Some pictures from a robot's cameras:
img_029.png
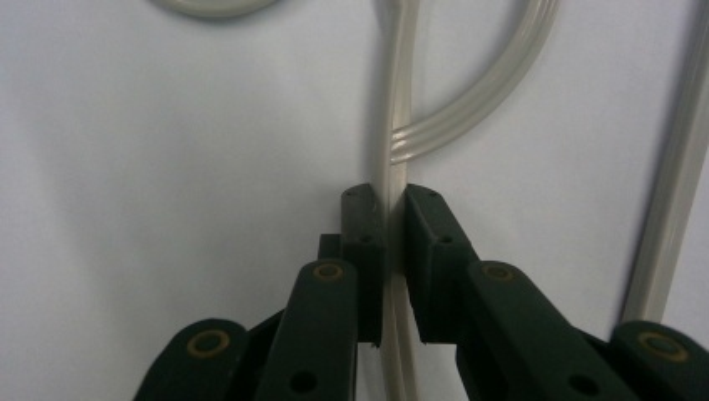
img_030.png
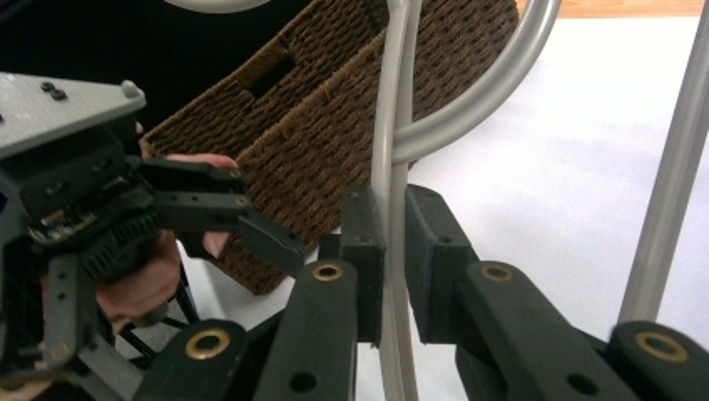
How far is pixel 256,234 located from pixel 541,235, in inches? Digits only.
7.4
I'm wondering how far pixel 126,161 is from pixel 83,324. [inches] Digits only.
3.0
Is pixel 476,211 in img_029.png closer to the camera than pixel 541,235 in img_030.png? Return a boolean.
true
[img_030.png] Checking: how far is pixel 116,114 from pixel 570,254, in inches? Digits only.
10.1
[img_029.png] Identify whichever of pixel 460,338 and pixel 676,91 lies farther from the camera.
pixel 676,91
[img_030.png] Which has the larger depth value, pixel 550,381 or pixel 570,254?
pixel 570,254
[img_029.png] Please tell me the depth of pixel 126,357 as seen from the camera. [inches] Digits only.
4.3
